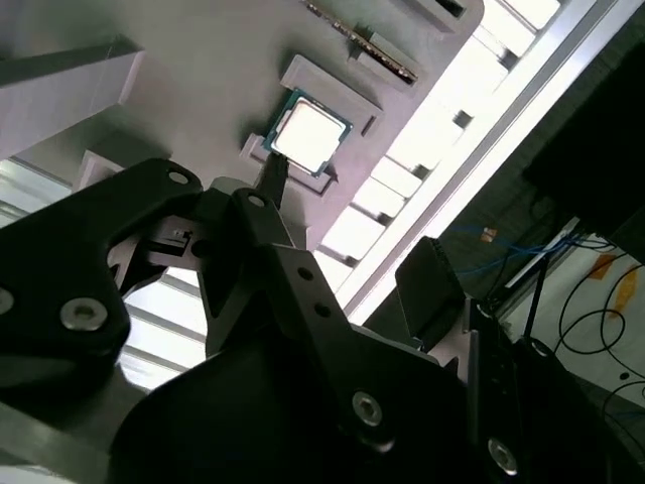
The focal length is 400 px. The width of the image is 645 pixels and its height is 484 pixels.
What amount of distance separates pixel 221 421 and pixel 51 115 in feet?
0.459

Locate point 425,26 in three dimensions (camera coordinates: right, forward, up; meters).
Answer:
(0.054, 0.206, 0.111)

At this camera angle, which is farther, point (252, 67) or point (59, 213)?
point (252, 67)

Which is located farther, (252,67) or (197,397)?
(252,67)

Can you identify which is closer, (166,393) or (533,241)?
(166,393)

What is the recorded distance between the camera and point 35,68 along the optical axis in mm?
129

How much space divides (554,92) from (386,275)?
6.21 inches

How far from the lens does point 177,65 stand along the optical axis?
0.687ft

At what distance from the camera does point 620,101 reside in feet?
3.282

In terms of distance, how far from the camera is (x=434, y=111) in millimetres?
237

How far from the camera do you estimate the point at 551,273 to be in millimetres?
1207

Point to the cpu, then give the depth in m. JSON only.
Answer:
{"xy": [307, 134], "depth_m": 0.218}

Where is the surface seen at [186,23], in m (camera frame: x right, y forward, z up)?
(-0.068, 0.200, 0.110)

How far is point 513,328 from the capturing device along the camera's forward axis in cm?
129.8

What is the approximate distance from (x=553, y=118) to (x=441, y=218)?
1056 millimetres

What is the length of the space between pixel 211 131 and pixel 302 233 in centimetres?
8.2

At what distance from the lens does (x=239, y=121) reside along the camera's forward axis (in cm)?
22.5

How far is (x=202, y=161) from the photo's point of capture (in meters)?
0.236
